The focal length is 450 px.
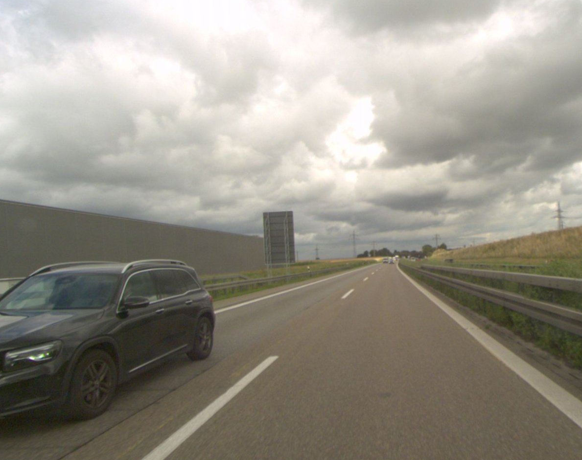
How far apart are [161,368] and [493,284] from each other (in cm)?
884

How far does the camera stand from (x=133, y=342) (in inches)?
230

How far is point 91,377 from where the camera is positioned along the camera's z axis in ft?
16.6

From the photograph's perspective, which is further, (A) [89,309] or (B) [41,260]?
(B) [41,260]

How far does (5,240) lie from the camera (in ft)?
251

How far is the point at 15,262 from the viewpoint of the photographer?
255ft

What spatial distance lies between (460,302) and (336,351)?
823 cm

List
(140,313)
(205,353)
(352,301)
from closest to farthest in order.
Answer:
(140,313), (205,353), (352,301)

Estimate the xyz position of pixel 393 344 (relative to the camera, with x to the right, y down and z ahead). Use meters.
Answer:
(2.07, 2.26, 8.42)

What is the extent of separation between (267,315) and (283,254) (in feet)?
119

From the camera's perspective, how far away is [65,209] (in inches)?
3516

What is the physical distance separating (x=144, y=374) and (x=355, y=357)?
10.9 feet

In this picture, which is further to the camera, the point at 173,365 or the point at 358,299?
the point at 358,299

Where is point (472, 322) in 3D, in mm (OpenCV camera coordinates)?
(4604, 2325, 10389)

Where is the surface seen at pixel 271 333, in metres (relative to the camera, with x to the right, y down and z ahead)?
(-0.36, 2.52, 10.94)

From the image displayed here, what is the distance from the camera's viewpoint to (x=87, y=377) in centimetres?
507

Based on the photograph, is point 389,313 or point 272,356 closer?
point 272,356

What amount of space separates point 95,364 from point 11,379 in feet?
2.32

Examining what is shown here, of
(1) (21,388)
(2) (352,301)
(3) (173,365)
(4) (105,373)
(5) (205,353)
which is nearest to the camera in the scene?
(1) (21,388)

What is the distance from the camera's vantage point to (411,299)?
1720 cm

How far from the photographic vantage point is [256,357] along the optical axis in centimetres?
820

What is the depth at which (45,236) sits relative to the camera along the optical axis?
277 ft

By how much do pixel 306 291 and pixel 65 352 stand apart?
68.5 ft
